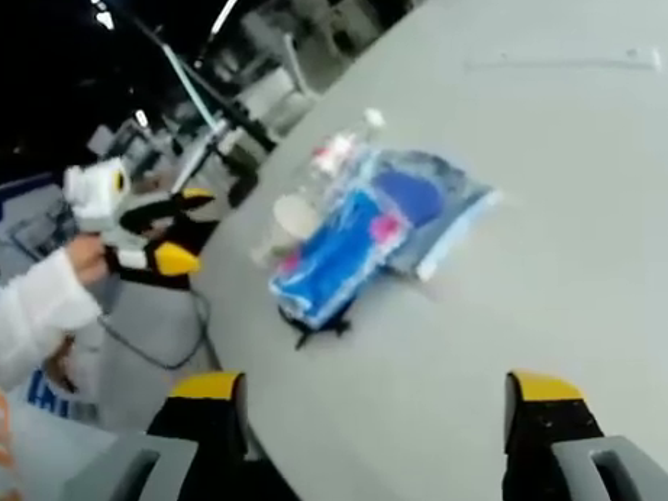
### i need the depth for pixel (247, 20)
351.3 cm

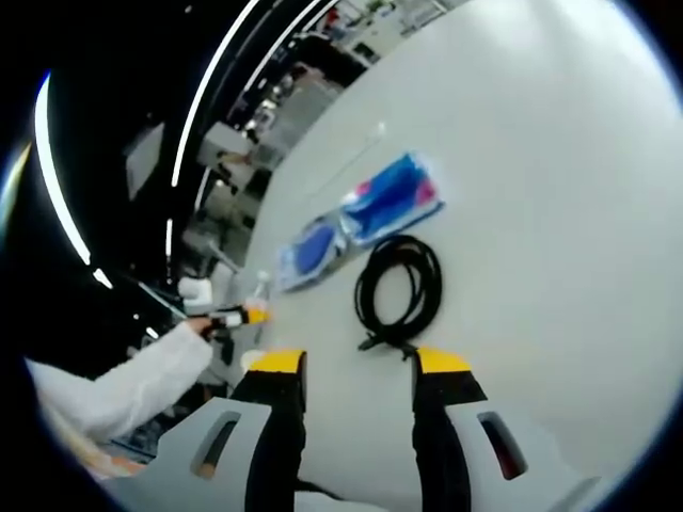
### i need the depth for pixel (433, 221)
22.7 cm

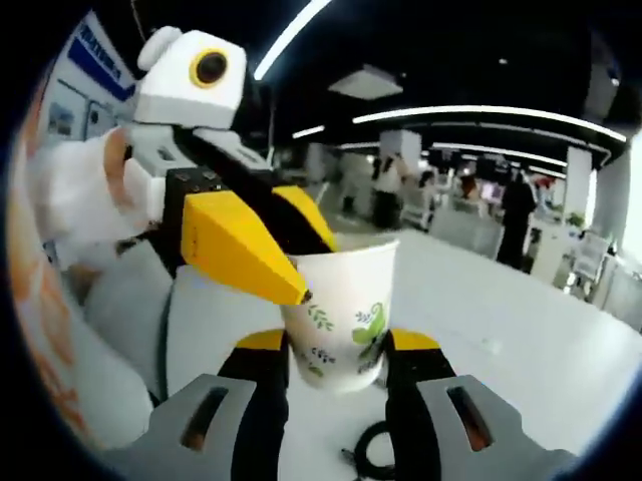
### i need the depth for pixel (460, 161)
300.7 cm

